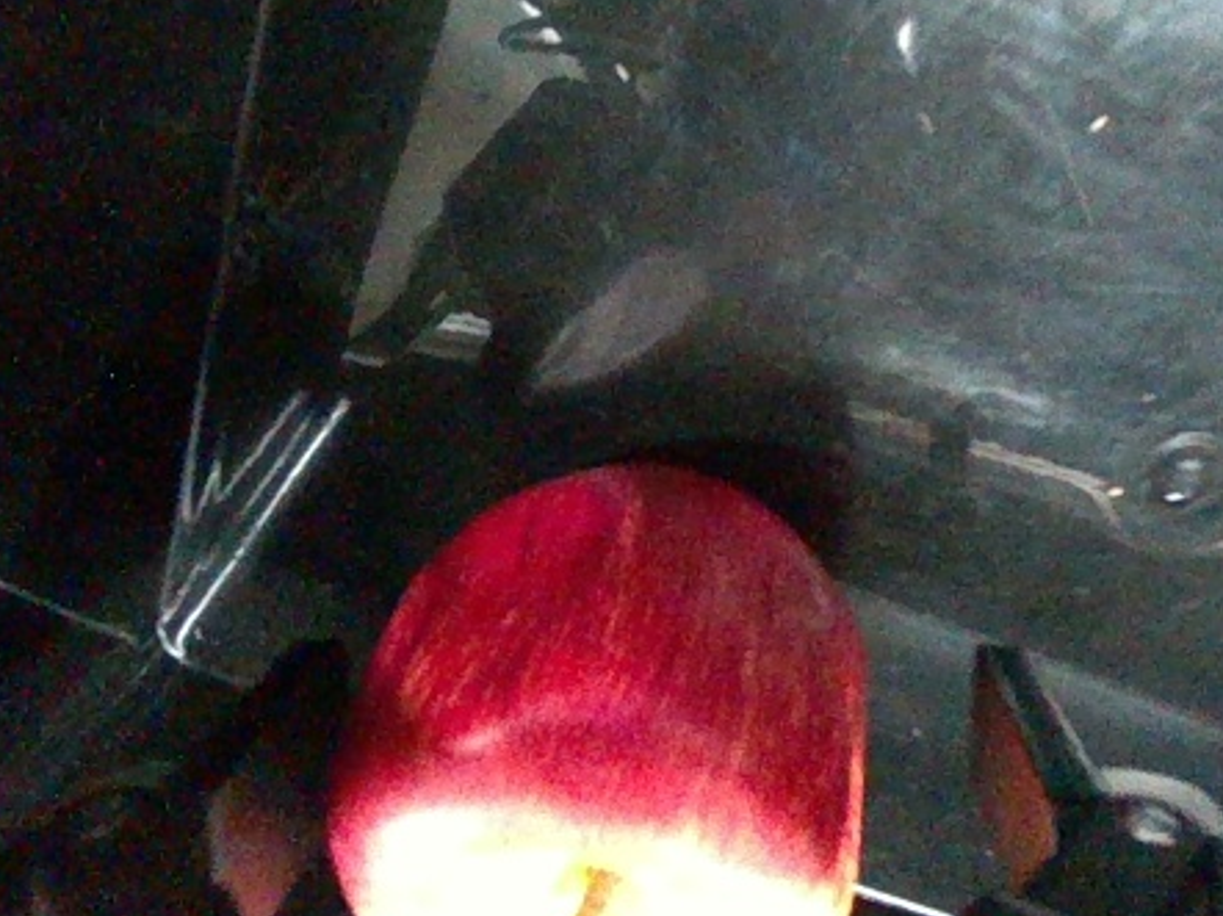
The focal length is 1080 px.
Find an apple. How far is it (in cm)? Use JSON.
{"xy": [604, 743], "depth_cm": 11.4}
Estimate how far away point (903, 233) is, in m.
0.151
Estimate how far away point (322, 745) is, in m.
0.139
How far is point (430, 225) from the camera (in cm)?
15.7
